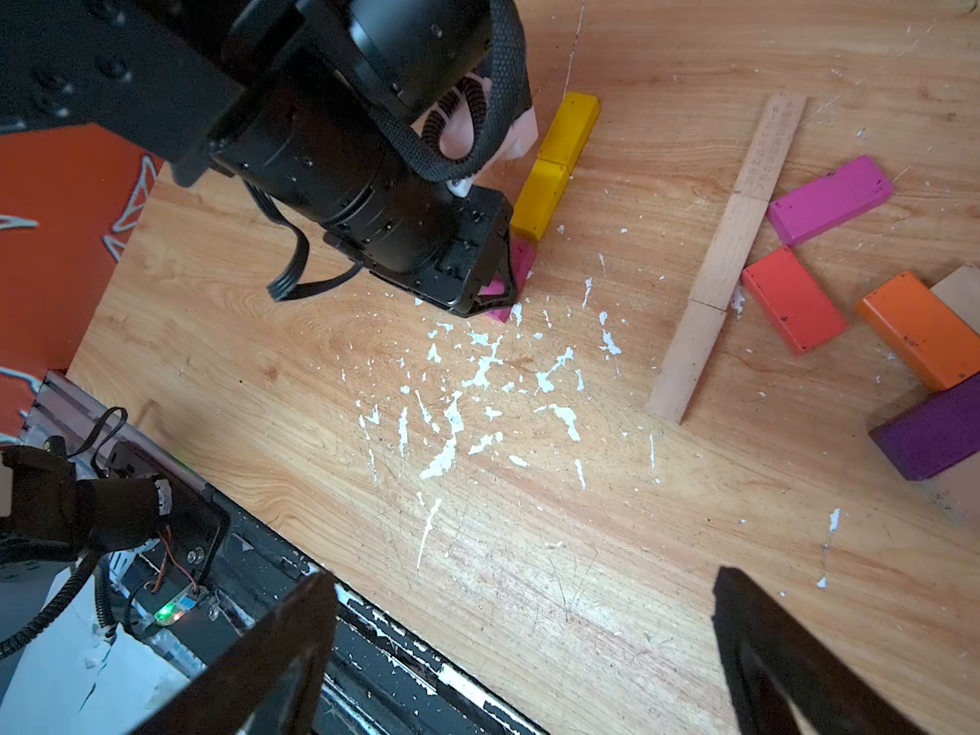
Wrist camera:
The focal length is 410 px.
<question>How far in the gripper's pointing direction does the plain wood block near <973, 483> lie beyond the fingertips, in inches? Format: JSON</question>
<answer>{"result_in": 4.0}</answer>
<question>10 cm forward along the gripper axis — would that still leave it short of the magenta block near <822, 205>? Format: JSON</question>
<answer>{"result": true}</answer>
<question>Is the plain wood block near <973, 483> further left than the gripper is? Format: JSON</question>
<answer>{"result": false}</answer>
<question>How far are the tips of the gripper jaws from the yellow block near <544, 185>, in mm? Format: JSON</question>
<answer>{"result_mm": 303}</answer>
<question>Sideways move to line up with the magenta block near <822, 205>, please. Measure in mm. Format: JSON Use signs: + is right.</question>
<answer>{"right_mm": 186}</answer>
